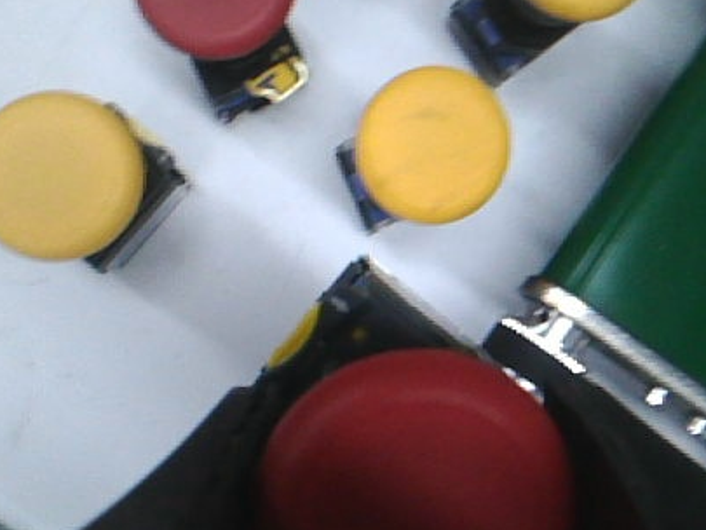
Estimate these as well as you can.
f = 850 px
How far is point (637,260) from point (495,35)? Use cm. It comes to 8.2 cm.
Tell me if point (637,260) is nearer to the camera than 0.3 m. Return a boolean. True
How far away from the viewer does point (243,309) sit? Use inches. About 10.9 in from the camera.
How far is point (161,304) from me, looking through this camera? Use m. Approximately 0.274 m.
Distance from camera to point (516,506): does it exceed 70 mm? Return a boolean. True
